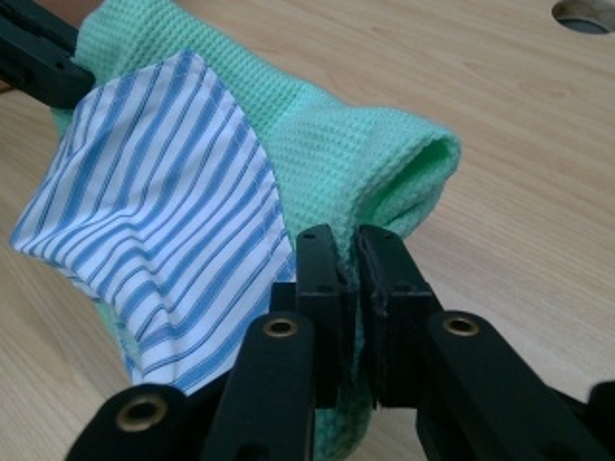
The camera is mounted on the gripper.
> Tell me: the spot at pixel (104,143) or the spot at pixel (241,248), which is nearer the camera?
The spot at pixel (241,248)
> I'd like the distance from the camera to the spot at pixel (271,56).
0.303 m
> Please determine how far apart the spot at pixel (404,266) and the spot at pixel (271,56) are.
0.263 m
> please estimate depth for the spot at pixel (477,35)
0.301 m
